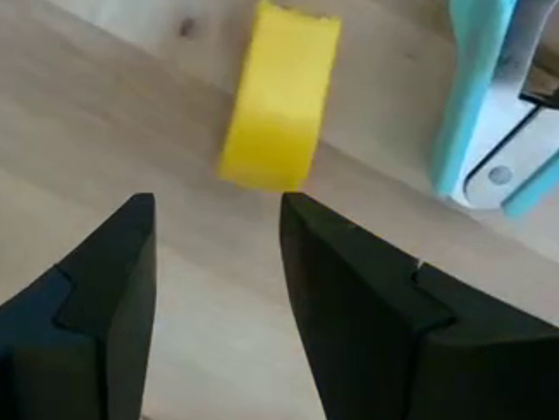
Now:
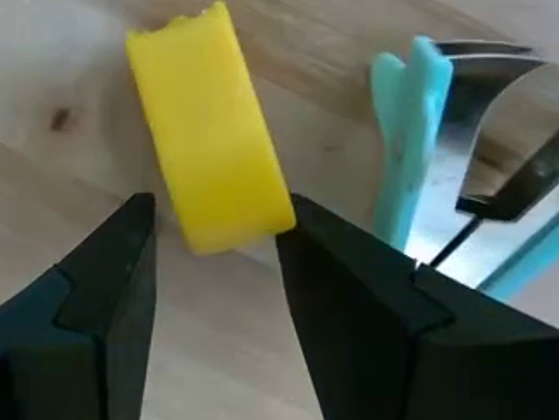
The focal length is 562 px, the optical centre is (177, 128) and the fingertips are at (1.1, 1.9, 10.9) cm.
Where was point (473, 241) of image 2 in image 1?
[533, 127]
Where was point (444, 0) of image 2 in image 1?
out of view
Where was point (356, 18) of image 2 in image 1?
out of view
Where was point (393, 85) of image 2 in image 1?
out of view
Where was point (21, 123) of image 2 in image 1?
[156, 29]
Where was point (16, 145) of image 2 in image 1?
[148, 47]
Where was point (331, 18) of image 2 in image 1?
out of view
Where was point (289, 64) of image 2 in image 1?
out of view
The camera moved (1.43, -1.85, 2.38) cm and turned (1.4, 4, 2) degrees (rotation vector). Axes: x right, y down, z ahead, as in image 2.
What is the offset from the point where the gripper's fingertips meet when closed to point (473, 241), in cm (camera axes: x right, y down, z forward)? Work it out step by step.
Same point in image 1: (533, 127)
Lens distortion: small
Without the rotation = (533, 127) rotated by (-1.4, -4, -2) degrees = (480, 129)
Shift in y = 129 - 241 = -112 px
Pixels from centre = 129 - 128 = 1 px
Depth = (focal length * move down - pixels from centre * move ahead) / shift = (562 * (-1.85) - 1 * 2.38) / (-112) = (-1039.7 - 2.38) / (-112) = -1042.08 / (-112) = 9.3 cm
Right of the camera = (x - centre x) * depth / focal length = (473 - 177) * 9.3 / 562 = 4.9 cm
Down from the camera = (y - centre y) * depth / focal length = (241 - 128) * 9.3 / 562 = 1.9 cm
Offset = (right, down, depth) - fingertips = (4.9, 1.9, 9.3) - (1.1, 1.9, 10.9) = (3.8, 0.0, -1.6) cm
Between the fingers? maybe
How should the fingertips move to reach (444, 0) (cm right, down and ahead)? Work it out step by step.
Same point in image 1: out of view, so can't triangulate
Depth by eye: about 9.8 cm
Right of the camera = (x - centre x) * depth / focal length = (444 - 177) * 9.8 / 562 = 4.7 cm
Down from the camera = (y - centre y) * depth / focal length = (0 - 128) * 9.8 / 562 = -2.2 cm
Offset = (right, down, depth) - fingertips = (4.7, -2.2, 9.8) - (1.1, 1.9, 10.9) = (3.6, -4.1, -1.1) cm
Between the fingers? no
